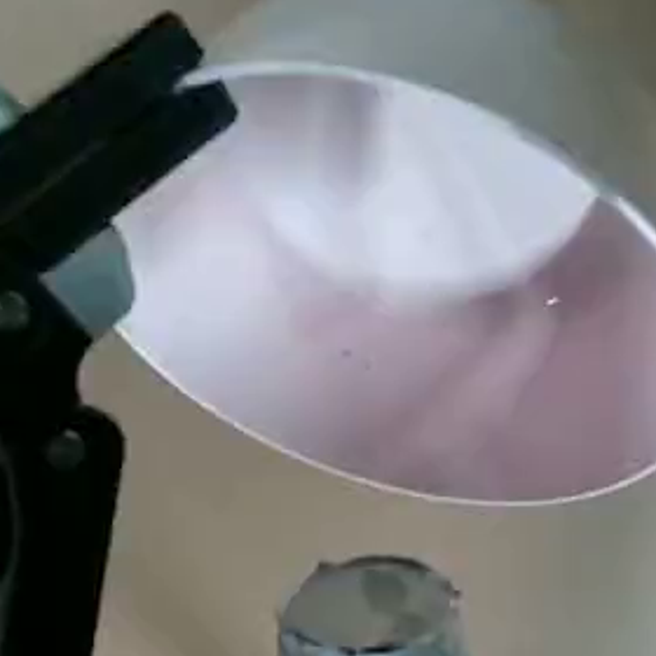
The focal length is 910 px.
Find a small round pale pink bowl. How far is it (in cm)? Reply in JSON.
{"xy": [418, 275], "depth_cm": 23.2}
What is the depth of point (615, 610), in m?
0.511
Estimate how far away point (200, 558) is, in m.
0.528
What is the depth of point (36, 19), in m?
0.388
